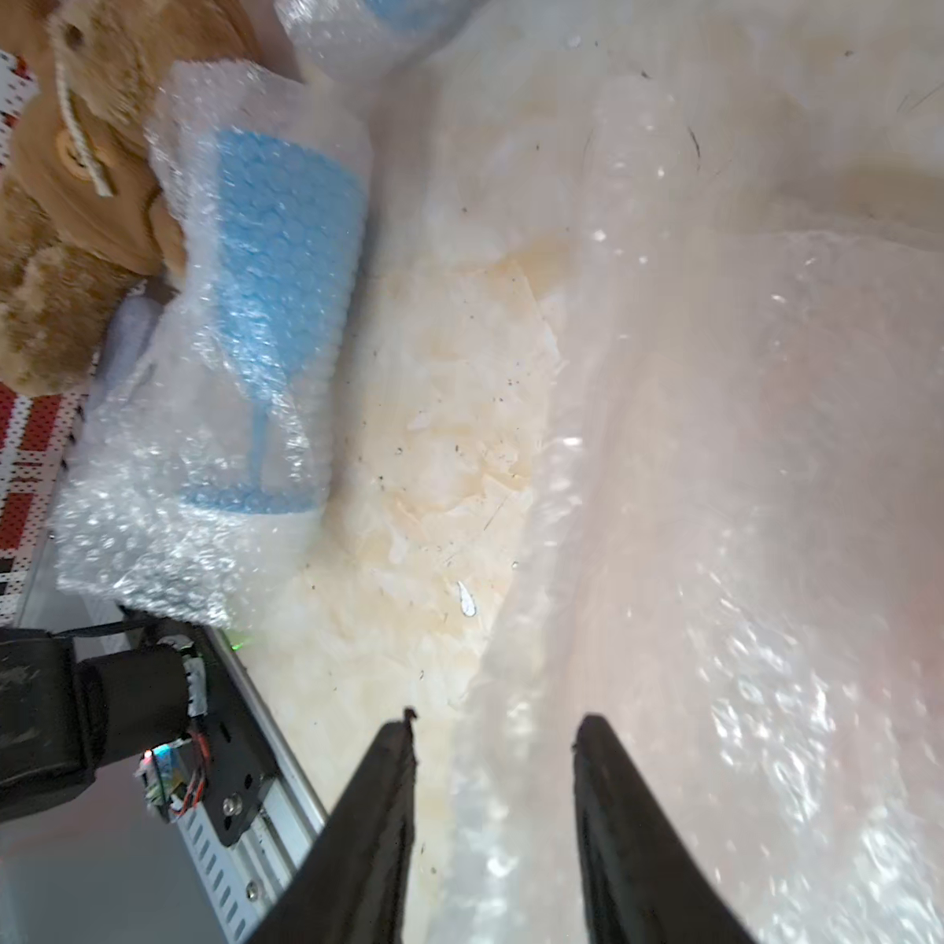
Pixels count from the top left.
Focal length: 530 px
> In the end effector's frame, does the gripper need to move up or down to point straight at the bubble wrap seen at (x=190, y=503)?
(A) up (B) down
(B)
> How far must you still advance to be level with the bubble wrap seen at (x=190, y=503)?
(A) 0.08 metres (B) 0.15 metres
(B)
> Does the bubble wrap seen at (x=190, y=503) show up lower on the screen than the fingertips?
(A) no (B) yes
(A)
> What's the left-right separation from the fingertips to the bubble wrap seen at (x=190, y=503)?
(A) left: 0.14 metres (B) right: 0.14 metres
(A)
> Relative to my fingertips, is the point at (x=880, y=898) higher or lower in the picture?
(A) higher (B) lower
(B)
